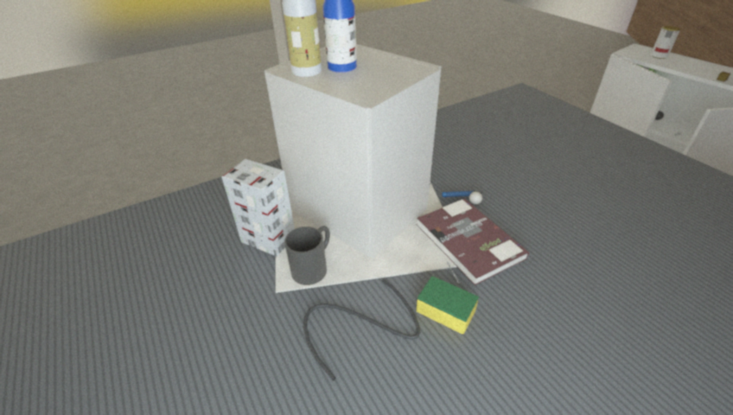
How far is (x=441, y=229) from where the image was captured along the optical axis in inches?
32.91

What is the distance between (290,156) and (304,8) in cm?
27.7

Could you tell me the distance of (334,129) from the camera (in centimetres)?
67.4

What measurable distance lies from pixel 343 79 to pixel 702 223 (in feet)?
2.66

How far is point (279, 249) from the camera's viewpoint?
2.663 feet

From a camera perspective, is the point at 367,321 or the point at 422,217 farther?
the point at 422,217

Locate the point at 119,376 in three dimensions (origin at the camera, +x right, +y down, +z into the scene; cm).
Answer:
(-38.0, 26.0, 62.8)

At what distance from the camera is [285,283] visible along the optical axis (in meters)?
0.76

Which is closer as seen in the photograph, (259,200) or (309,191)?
(259,200)

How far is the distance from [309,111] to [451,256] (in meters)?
0.38

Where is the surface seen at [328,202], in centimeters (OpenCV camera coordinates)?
(-7.4, -0.9, 80.0)

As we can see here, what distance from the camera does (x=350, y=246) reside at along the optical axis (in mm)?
829

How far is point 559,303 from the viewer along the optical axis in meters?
0.71

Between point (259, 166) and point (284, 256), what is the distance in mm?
185

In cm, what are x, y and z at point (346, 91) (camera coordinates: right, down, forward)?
(-3.2, -18.5, 65.0)

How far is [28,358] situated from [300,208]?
0.52 metres

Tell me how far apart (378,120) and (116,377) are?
564 mm

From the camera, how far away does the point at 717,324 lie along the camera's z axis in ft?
2.22

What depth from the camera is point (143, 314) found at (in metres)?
0.71

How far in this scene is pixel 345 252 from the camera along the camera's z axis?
2.677 ft
